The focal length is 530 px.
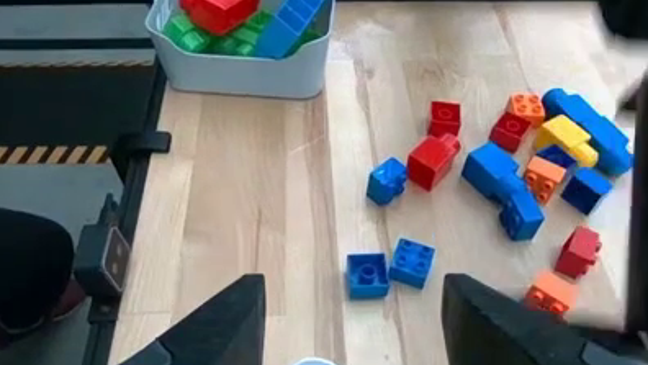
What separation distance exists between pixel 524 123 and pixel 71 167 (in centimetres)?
144.9

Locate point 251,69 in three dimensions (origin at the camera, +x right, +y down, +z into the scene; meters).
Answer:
(-0.078, -0.119, 0.567)

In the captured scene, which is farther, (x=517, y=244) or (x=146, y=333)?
(x=517, y=244)

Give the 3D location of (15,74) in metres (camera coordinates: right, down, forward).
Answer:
(-1.131, -0.396, 1.907)

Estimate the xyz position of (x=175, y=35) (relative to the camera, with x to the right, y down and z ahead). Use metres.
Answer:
(-0.158, -0.156, 0.564)

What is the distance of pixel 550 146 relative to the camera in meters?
0.53

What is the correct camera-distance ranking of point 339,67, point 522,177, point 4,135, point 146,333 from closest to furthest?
point 146,333 < point 522,177 < point 339,67 < point 4,135

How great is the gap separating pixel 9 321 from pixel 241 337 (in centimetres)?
122.6

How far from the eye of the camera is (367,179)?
1.742ft

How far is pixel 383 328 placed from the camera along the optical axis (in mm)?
429

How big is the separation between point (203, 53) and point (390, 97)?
0.21 meters

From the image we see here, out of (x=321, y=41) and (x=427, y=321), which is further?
(x=321, y=41)

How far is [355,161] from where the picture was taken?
0.55 metres

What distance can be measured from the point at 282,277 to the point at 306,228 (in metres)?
0.06

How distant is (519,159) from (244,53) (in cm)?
31.3

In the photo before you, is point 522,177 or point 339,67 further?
point 339,67

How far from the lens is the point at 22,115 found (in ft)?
5.78

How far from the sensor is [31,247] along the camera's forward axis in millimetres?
823

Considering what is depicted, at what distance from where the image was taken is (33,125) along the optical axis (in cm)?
173.3

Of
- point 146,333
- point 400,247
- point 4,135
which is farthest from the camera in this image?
point 4,135

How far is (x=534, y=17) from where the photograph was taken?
72.2 centimetres

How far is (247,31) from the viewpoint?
60.2 centimetres

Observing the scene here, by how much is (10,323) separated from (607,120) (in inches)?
45.56
